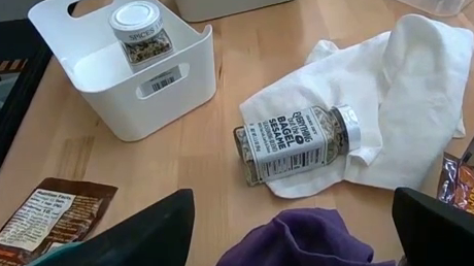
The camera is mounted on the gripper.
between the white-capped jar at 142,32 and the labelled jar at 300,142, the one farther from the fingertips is the white-capped jar.
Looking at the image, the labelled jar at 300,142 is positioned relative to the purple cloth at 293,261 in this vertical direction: up.
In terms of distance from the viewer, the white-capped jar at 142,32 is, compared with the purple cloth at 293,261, farther.
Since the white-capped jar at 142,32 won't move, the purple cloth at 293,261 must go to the left in the image to meet it.
